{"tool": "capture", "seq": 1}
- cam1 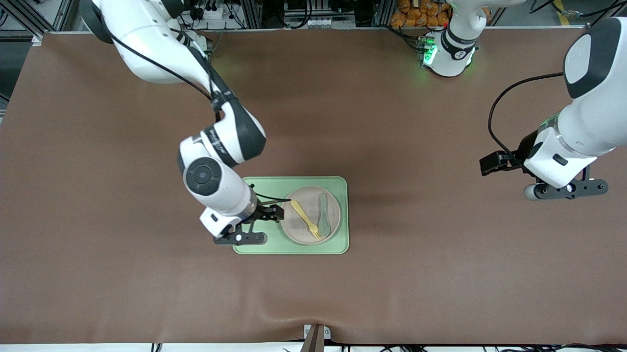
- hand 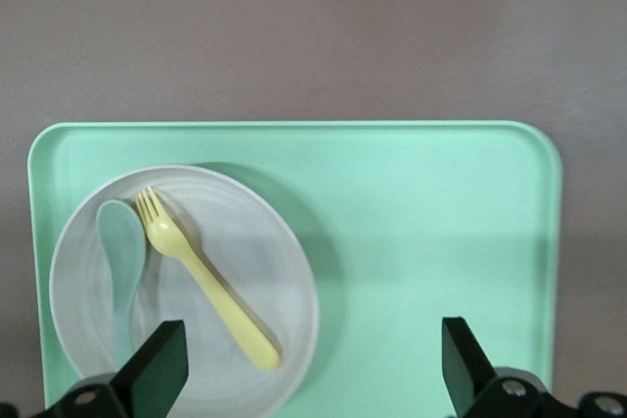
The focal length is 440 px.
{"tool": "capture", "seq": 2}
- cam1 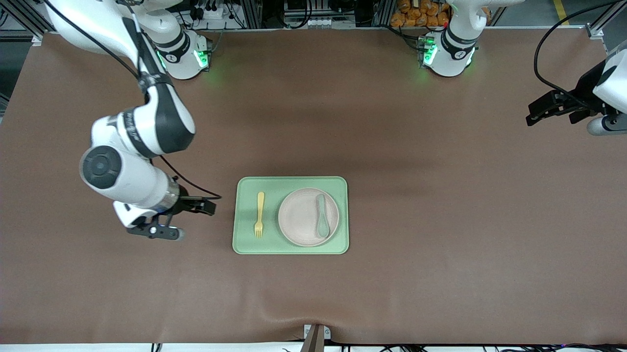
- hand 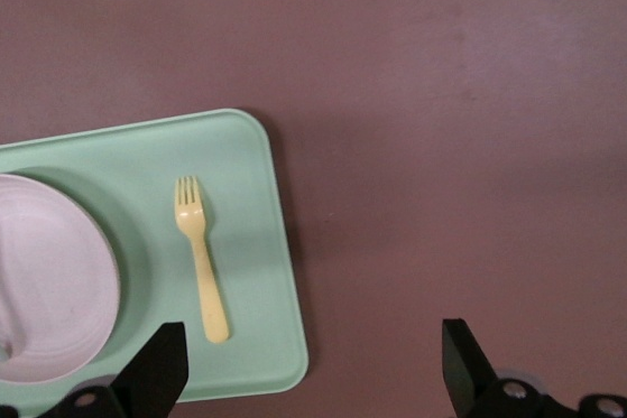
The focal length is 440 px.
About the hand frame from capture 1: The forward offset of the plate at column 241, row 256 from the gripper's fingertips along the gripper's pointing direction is 150 millimeters.
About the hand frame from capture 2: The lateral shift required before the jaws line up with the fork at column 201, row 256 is 116 millimeters to the left.
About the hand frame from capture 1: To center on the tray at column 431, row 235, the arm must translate right.
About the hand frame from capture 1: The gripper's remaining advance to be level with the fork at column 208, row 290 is 148 millimeters.
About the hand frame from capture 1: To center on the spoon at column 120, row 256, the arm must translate left.
